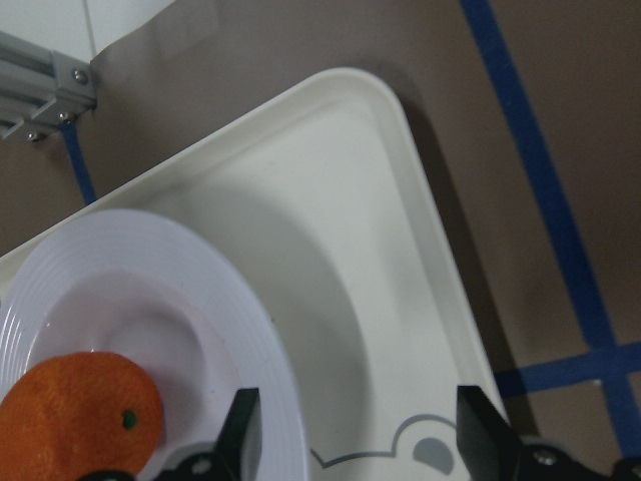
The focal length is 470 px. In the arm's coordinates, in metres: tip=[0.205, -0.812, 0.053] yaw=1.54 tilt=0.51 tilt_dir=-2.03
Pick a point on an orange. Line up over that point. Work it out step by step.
Orange: pixel (83, 415)
Where the gripper would land: (400, 380)
Error right in the image ≈ -0.127 m
Error up in the image ≈ -0.014 m
Image right, in the arm's axes = (cos(yaw), sin(yaw)) = (cos(1.54), sin(1.54)) = (0.031, 1.000)
Image up, in the arm's axes = (-sin(yaw), cos(yaw)) = (-1.000, 0.031)
Move = error right × image right + error up × image up = -0.127 × (0.031, 1.000) + (-0.014) × (-1.000, 0.031) = (0.010, -0.127) m
New position = tip + move = (0.205, -0.812) + (0.010, -0.127) = (0.215, -0.939) m
Length of the move = √(0.010² + (-0.127)²) = 0.127 m
Lined up before moving (within 0.02 m)? 0.127 ≥ 0.02, so no
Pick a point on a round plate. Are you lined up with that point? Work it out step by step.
Round plate: pixel (125, 283)
Where the gripper would land: (400, 380)
Error right in the image ≈ -0.136 m
Error up in the image ≈ 0.045 m
Image right, in the arm's axes = (cos(yaw), sin(yaw)) = (cos(1.54), sin(1.54)) = (0.031, 1.000)
Image up, in the arm's axes = (-sin(yaw), cos(yaw)) = (-1.000, 0.031)
Move = error right × image right + error up × image up = -0.136 × (0.031, 1.000) + 0.045 × (-1.000, 0.031) = (-0.049, -0.135) m
New position = tip + move = (0.205, -0.812) + (-0.049, -0.135) = (0.156, -0.947) m
Length of the move = √((-0.049)² + (-0.135)²) = 0.144 m
Lined up (within 0.02 m)? 0.144 ≥ 0.02, so no
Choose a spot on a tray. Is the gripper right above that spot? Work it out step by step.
Tray: pixel (307, 190)
Where the gripper would land: (400, 380)
Error right in the image ≈ -0.042 m
Error up in the image ≈ 0.088 m
Image right, in the arm's axes = (cos(yaw), sin(yaw)) = (cos(1.54), sin(1.54)) = (0.031, 1.000)
Image up, in the arm's axes = (-sin(yaw), cos(yaw)) = (-1.000, 0.031)
Move = error right × image right + error up × image up = -0.042 × (0.031, 1.000) + 0.088 × (-1.000, 0.031) = (-0.089, -0.039) m
New position = tip + move = (0.205, -0.812) + (-0.089, -0.039) = (0.116, -0.851) m
Length of the move = √((-0.089)² + (-0.039)²) = 0.097 m
Lined up (within 0.02 m)? 0.097 ≥ 0.02, so no
